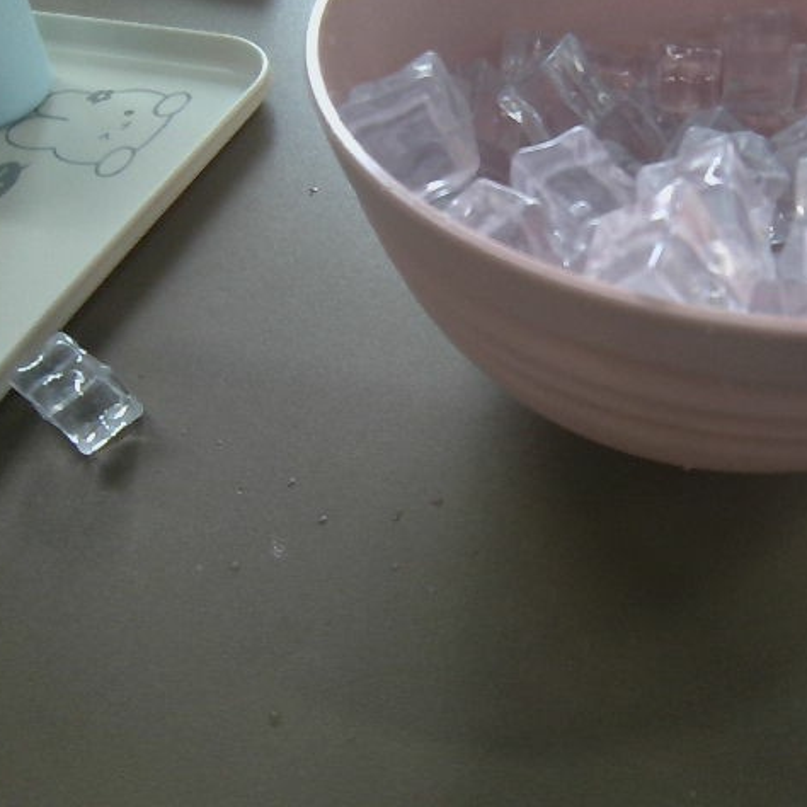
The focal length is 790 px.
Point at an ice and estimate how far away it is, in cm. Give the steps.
Pixel: (74, 390)
Endpoints: (38, 356), (118, 432)
Size in the image = sqrt((118 - 38)^2 + (432 - 356)^2) = 110 px
Real size ≈ 3.0 cm
Depth = focal length * real size / size in the image = 790 * 3.0 / 110 = 21.5 cm
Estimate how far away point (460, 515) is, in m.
0.206
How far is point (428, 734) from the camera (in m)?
0.172
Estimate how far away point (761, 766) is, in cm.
16.7
